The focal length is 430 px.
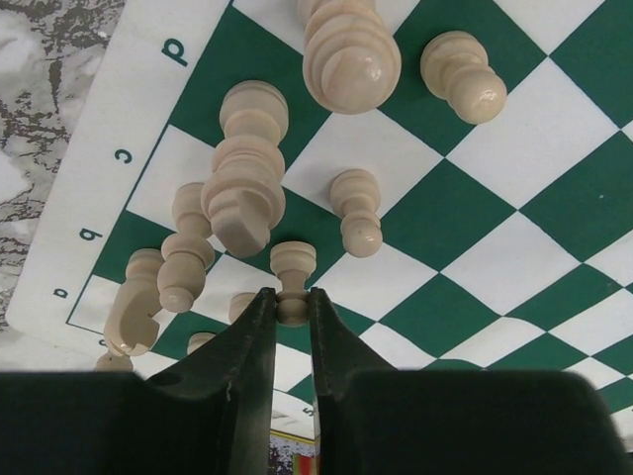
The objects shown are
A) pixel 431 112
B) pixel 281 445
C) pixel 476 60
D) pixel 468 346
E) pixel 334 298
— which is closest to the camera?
pixel 476 60

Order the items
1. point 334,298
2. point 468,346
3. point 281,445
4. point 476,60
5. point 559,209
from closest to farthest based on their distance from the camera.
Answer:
point 476,60, point 559,209, point 334,298, point 468,346, point 281,445

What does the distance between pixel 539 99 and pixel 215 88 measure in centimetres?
9.0

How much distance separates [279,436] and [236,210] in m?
0.219

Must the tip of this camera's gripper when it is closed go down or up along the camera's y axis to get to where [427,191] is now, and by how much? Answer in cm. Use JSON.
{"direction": "up", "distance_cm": 3.5}

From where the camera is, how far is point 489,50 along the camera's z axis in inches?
4.36

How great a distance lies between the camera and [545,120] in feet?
0.407

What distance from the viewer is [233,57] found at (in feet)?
0.360

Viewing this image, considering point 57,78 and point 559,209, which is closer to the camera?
point 57,78

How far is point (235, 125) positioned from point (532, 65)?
0.080 meters

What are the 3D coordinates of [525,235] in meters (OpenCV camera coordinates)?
(0.075, -0.001, 0.154)

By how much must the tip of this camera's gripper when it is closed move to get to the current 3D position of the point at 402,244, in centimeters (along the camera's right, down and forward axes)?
(3.9, -1.8, 0.7)

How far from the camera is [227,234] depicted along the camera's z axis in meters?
0.078

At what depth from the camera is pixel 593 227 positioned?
0.152 meters

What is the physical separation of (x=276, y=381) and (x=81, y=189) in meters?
0.132

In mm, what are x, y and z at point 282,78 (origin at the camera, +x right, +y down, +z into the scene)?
(-9, -42, 114)

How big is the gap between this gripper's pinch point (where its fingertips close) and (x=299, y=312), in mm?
13

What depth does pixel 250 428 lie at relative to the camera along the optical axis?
3.13 inches

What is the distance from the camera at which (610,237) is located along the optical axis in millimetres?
156

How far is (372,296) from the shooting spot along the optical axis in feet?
0.572

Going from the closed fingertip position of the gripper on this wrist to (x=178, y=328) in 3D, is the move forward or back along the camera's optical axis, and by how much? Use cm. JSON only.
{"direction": "forward", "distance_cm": 3.6}

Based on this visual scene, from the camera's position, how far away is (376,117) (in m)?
0.122

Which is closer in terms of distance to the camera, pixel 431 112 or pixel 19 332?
pixel 431 112

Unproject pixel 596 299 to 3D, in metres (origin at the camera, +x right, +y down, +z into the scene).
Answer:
(0.119, 0.026, 0.181)

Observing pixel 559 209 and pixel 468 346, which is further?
pixel 468 346

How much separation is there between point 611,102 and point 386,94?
90 millimetres

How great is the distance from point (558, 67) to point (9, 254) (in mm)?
188
